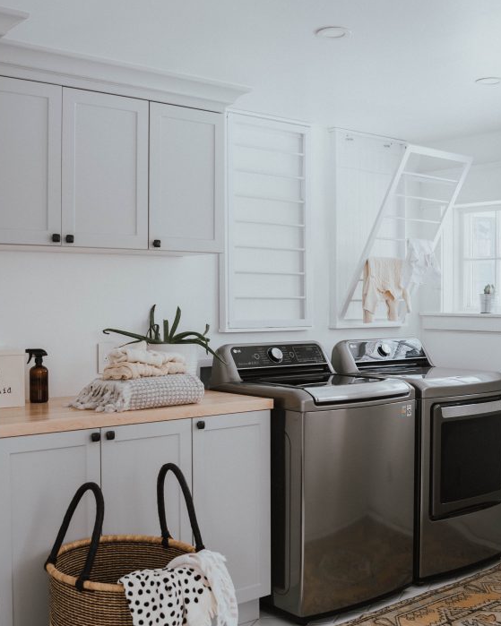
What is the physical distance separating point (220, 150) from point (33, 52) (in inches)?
35.5

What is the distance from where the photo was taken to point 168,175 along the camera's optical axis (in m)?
3.25

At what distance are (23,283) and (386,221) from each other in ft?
7.43

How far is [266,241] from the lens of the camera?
4.06m

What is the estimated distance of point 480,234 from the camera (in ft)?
15.3

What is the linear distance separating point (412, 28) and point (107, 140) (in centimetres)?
124

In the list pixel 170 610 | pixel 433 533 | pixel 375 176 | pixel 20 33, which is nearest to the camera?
pixel 170 610

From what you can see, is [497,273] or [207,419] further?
[497,273]

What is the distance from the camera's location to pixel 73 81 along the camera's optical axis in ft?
9.81

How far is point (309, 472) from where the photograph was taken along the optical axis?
3.08 m

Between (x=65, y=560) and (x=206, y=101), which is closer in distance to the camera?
(x=65, y=560)

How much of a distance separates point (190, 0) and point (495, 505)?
9.08ft

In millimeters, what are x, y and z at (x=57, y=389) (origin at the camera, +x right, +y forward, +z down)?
(-820, 3286, 326)

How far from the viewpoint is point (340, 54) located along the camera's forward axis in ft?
10.2

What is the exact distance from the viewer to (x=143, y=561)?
2.64 meters

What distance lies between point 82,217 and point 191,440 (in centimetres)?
97

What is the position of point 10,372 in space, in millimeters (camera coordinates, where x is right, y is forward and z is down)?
(-921, 2968, 228)

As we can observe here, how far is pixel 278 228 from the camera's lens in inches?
162

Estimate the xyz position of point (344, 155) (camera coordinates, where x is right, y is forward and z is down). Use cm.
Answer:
(53, 436, -89)

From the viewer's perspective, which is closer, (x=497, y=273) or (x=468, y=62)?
(x=468, y=62)

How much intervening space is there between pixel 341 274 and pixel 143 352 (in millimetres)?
1661

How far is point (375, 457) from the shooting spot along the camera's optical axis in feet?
10.8

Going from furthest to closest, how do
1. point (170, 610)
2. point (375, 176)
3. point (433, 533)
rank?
point (375, 176) > point (433, 533) > point (170, 610)
